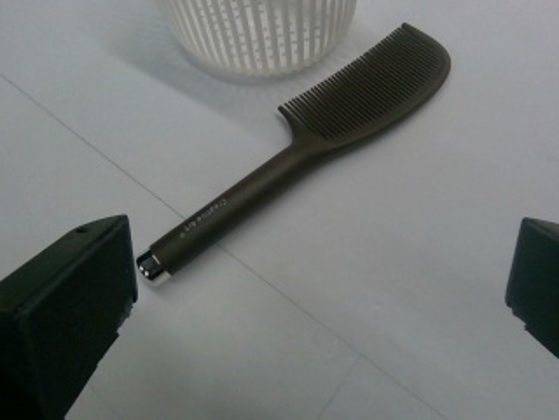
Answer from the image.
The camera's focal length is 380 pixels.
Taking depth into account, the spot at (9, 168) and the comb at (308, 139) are 19 centimeters apart.
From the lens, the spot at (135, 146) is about 23 centimeters away.
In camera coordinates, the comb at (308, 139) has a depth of 21 centimeters.
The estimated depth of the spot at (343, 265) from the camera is 19 centimeters.
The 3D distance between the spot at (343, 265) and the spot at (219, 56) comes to 14 centimeters.
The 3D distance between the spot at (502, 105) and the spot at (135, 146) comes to 22 centimeters.
